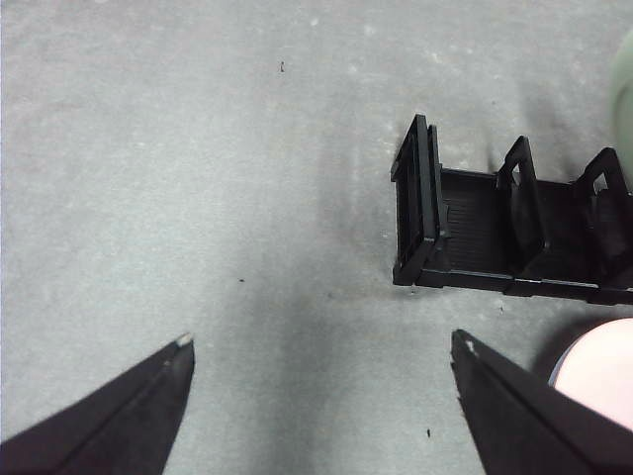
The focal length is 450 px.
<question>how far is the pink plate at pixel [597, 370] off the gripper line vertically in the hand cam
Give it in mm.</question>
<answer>152 mm down</answer>
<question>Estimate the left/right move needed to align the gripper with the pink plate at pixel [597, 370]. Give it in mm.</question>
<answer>216 mm to the right</answer>
